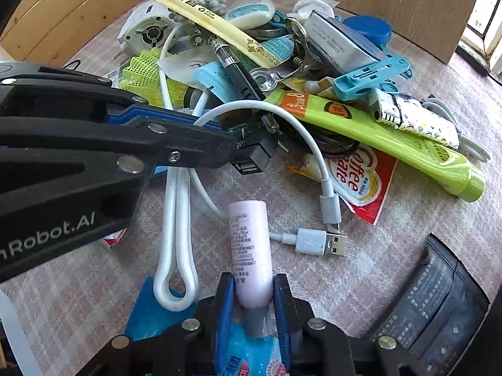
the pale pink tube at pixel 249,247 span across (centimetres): 2
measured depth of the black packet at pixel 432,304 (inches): 4
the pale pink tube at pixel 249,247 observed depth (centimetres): 11
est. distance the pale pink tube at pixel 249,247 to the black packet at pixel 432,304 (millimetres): 110
